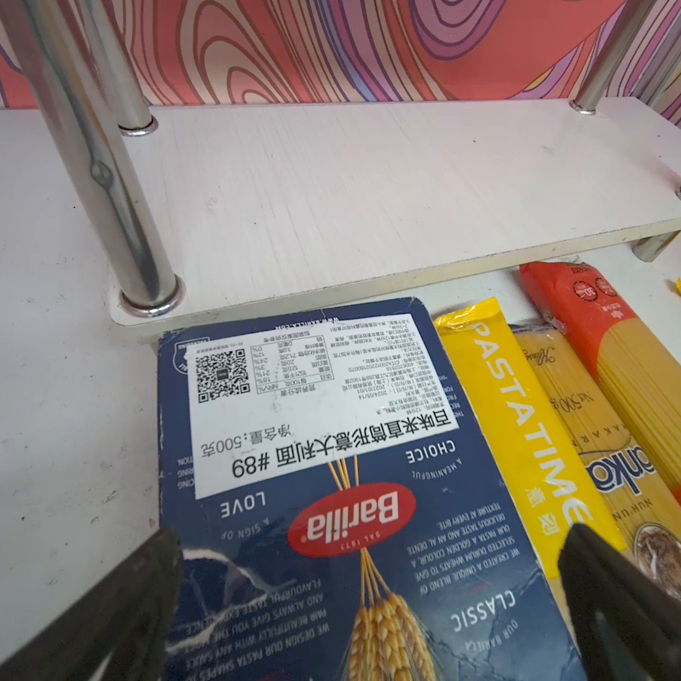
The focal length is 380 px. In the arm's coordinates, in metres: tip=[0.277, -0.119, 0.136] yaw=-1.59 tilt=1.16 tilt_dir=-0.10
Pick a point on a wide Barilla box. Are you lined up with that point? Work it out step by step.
Wide Barilla box: at (337, 507)
Spot straight below the gripper: (342, 585)
Error right in the image ~ -0.003 m
Error up in the image ~ 0.024 m
Image right, in the arm's axes = (cos(yaw), sin(yaw)) = (cos(-1.59), sin(-1.59)) = (-0.019, -1.000)
Image up, in the arm's axes = (-sin(yaw), cos(yaw)) = (1.000, -0.019)
Move = error right * image right + error up * image up = -0.003 * (-0.019, -1.000) + 0.024 * (1.000, -0.019) = (0.024, 0.003) m
Target = tip + move = (0.277, -0.119) + (0.024, 0.003) = (0.301, -0.116) m
Length of the move = sqrt(0.024**2 + 0.003**2) = 0.024 m
Lined up (within 0.02 m)? 0.024 >= 0.02, so no
